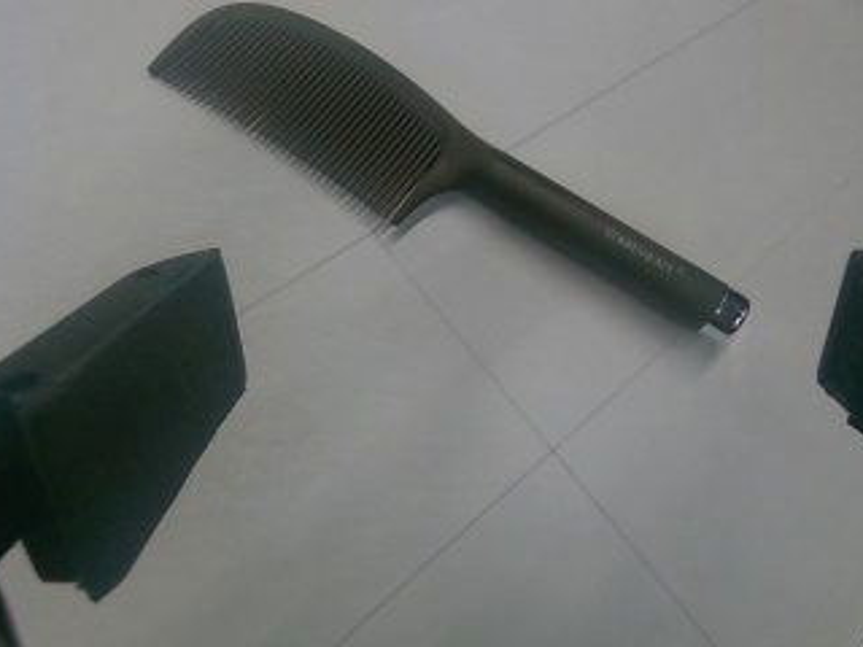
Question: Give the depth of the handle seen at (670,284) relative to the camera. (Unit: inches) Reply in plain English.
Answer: The z-distance from the camera to the handle seen at (670,284) is 7.4 inches.

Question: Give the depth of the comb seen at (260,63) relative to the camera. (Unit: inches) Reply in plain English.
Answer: The z-distance from the camera to the comb seen at (260,63) is 8.1 inches.

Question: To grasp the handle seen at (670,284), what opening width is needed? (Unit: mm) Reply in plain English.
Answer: The physical width of the handle seen at (670,284) comes out to 17 millimetres.

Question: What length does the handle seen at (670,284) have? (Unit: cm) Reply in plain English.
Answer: A ruler laid along the handle seen at (670,284) would read about 9.8 centimetres.

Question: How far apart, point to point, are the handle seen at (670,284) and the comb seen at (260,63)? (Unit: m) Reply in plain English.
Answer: In the real scene, the handle seen at (670,284) and the comb seen at (260,63) are separated by 0.161 metres, point to point.

